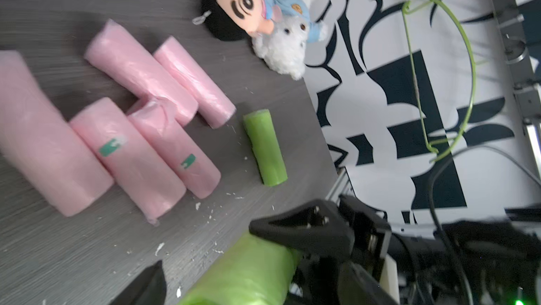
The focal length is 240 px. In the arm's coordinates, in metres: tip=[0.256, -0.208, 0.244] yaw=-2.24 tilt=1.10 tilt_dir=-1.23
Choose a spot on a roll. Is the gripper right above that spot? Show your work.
Roll: pixel (232, 302)
Going straight down, the gripper lands at: (86, 261)
Gap right in the image: about 0.014 m
Gap up in the image: about -0.012 m
Image right, in the arm's axes = (cos(yaw), sin(yaw)) = (cos(-2.24), sin(-2.24)) = (-0.620, -0.784)
Image up, in the arm's axes = (-sin(yaw), cos(yaw)) = (0.784, -0.620)
Move = gap right * image right + gap up * image up = 0.014 * (-0.620, -0.784) + (-0.012) * (0.784, -0.620) = (-0.018, -0.004) m
New position = tip + move = (0.256, -0.208) + (-0.018, -0.004) = (0.238, -0.212) m
Distance to move = sqrt((-0.018)^2 + (-0.004)^2) = 0.018 m
Lined up (within 0.02 m)? 0.018 < 0.02, so yes
